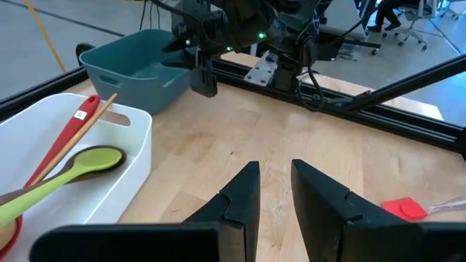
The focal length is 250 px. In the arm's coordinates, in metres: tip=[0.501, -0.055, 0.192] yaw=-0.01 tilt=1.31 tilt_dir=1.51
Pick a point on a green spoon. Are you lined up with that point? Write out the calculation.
Green spoon: at (97, 160)
Spot straight below the gripper: below the image
Offset right in the image: about -0.169 m
Offset up in the image: about 0.142 m
Image right, in the arm's axes = (cos(yaw), sin(yaw)) = (cos(-0.01), sin(-0.01)) = (1.000, -0.010)
Image up, in the arm's axes = (-sin(yaw), cos(yaw)) = (0.010, 1.000)
Move = offset right * image right + offset up * image up = -0.169 * (1.000, -0.010) + 0.142 * (0.010, 1.000) = (-0.168, 0.144) m
Goal = tip + move = (0.501, -0.055) + (-0.168, 0.144) = (0.333, 0.089) m
Distance to move = sqrt((-0.168)^2 + 0.144^2) = 0.221 m
Lined up (within 0.02 m)? 0.221 >= 0.02, so no
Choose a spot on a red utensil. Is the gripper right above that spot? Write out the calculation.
Red utensil: at (87, 110)
Spot straight below the gripper: below the image
Offset right in the image: about -0.186 m
Offset up in the image: about 0.170 m
Image right, in the arm's axes = (cos(yaw), sin(yaw)) = (cos(-0.01), sin(-0.01)) = (1.000, -0.010)
Image up, in the arm's axes = (-sin(yaw), cos(yaw)) = (0.010, 1.000)
Move = offset right * image right + offset up * image up = -0.186 * (1.000, -0.010) + 0.170 * (0.010, 1.000) = (-0.184, 0.172) m
Goal = tip + move = (0.501, -0.055) + (-0.184, 0.172) = (0.317, 0.117) m
Distance to move = sqrt((-0.184)^2 + 0.172^2) = 0.252 m
Lined up (within 0.02 m)? 0.252 >= 0.02, so no
